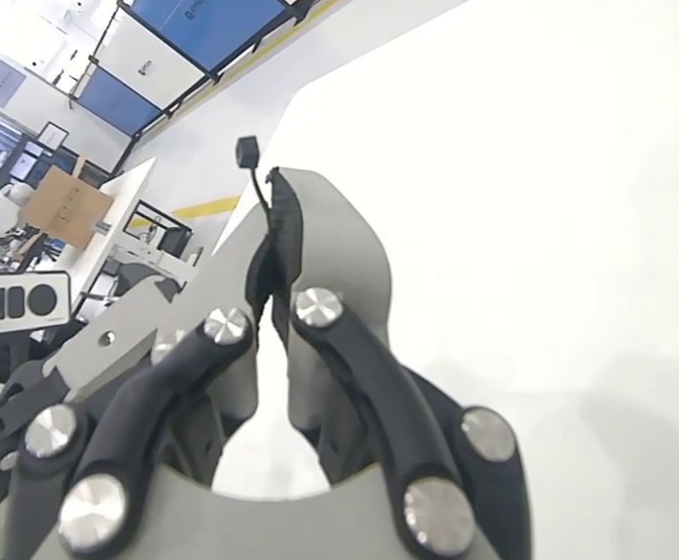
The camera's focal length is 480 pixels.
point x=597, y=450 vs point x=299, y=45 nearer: point x=597, y=450
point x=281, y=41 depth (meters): 2.8
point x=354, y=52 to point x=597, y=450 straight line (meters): 2.1
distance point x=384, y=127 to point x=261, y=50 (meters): 3.1
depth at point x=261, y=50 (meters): 3.0
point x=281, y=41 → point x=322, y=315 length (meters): 3.2
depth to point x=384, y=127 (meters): 0.4
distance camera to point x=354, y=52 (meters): 2.0
